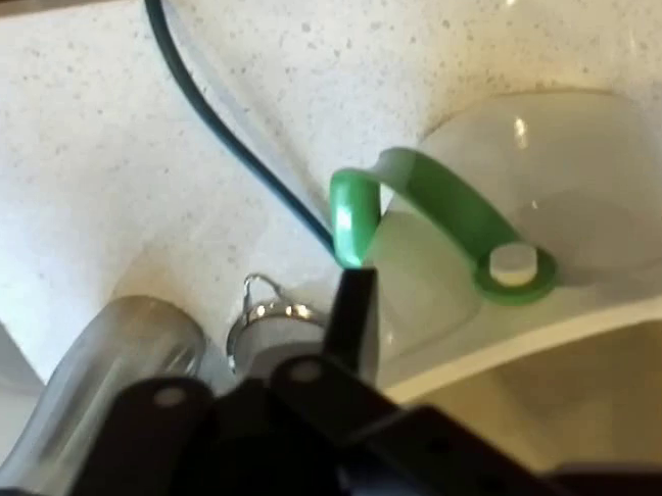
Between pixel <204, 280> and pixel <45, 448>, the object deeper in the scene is pixel <204, 280>.
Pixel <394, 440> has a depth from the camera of 0.093 metres.
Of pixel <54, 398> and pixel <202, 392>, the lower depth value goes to pixel <202, 392>.
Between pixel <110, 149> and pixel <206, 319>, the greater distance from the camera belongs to pixel <206, 319>.
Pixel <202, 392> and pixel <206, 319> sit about 0.444 metres from each other.
